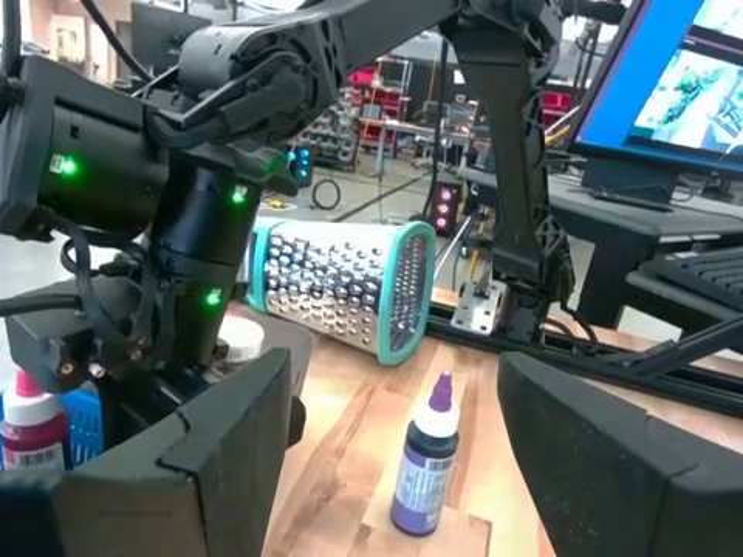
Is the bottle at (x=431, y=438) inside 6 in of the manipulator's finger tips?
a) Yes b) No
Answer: b
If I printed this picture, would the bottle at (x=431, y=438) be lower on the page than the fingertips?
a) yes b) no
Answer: a
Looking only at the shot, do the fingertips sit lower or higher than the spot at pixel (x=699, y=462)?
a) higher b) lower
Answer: a
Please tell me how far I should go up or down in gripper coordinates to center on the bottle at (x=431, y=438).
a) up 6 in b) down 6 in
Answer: b
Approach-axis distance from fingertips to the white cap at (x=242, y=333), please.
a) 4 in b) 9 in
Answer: b
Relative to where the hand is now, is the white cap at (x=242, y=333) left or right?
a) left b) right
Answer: a
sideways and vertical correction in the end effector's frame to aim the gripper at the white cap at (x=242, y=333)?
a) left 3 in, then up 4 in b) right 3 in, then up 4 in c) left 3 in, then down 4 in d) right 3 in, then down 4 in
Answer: c
